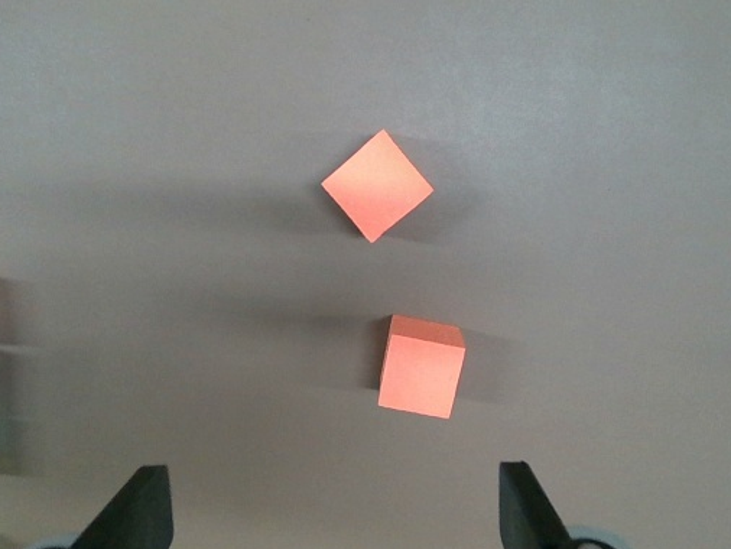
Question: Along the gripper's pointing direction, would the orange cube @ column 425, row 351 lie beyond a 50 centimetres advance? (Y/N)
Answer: N

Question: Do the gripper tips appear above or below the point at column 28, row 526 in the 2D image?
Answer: above

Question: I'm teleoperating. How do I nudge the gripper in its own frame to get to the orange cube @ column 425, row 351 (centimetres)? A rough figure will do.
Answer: 5 to the right, 4 down, 27 forward

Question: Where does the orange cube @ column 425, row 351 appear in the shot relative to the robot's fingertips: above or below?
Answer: above

